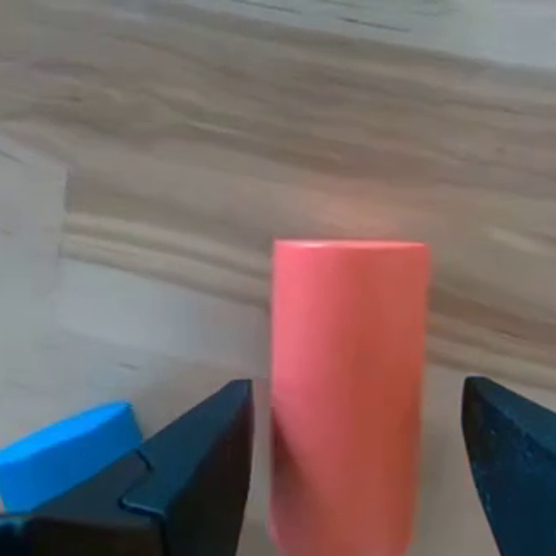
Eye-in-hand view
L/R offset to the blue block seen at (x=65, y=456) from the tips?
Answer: Left: 62 mm.
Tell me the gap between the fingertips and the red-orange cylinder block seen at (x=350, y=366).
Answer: ~16 mm.
